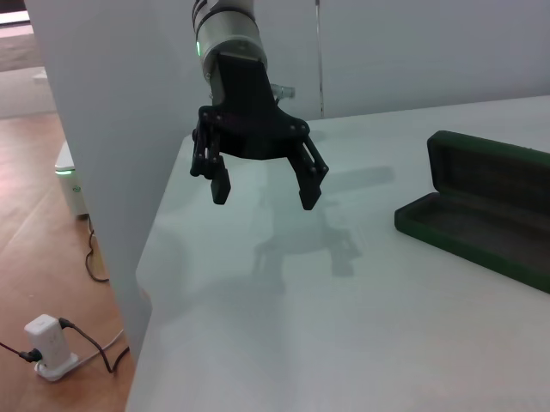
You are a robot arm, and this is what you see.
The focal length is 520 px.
Is the point at (66,310) nearer the camera than the point at (241,225), or is it the reverse?
1: the point at (241,225) 2: the point at (66,310)
1

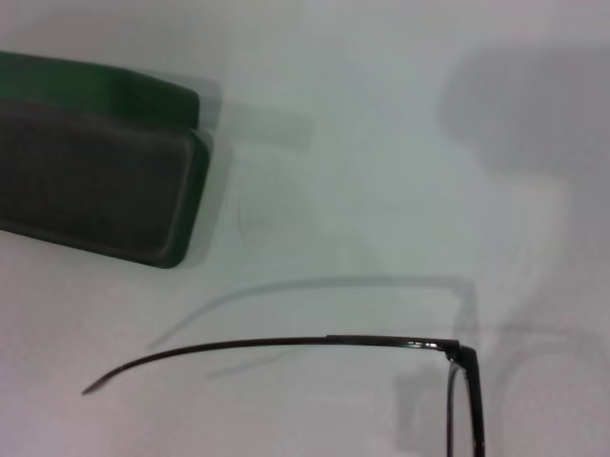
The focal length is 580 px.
Is the point at (433,381) nearer the camera than the point at (211,89), or is it the reverse?
1: the point at (433,381) 2: the point at (211,89)
1

